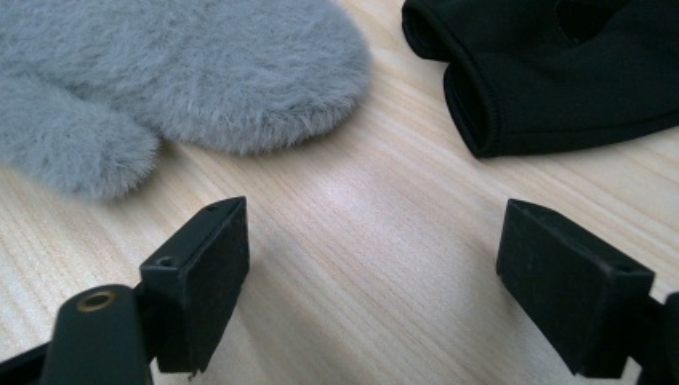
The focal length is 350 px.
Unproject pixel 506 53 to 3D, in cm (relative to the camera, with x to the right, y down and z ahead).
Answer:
(6.1, -5.0, 12.5)

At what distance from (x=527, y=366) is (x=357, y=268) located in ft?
0.171

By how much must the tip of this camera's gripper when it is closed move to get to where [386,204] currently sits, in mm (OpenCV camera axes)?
(7, -2, 3)

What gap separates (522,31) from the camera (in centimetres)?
13.1

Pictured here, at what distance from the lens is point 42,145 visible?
102 mm

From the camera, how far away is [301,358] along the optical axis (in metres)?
0.094

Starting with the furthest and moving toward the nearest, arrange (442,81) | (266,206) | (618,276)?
(442,81) > (266,206) > (618,276)

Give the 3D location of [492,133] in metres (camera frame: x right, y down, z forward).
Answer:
(0.051, -0.019, 0.116)

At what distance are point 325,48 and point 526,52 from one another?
2.90 inches

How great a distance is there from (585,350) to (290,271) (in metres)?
0.073

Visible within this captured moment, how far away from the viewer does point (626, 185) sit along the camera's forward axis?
11.8 cm

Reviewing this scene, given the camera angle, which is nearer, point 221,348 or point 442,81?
point 221,348

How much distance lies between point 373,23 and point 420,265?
0.115 m

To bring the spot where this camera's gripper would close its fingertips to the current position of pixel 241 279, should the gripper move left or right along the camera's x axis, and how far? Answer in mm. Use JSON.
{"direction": "left", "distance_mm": 33}

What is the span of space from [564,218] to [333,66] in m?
0.083

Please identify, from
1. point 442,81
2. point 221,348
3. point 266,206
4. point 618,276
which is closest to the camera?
point 618,276

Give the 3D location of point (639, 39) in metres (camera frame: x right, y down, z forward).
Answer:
(0.112, -0.057, 0.129)

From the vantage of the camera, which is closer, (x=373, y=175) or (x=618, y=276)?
(x=618, y=276)

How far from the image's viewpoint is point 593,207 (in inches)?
4.51

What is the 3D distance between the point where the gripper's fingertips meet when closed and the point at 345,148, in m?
0.027

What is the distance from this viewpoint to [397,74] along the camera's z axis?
145 millimetres

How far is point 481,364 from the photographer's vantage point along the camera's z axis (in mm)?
92

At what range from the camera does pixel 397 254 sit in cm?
10.7

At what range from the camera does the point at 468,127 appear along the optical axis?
0.125 meters

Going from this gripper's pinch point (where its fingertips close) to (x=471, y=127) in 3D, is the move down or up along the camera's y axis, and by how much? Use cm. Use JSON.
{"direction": "up", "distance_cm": 3.0}

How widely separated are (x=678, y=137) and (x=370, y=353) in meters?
0.137

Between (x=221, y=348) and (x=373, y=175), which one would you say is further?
(x=373, y=175)
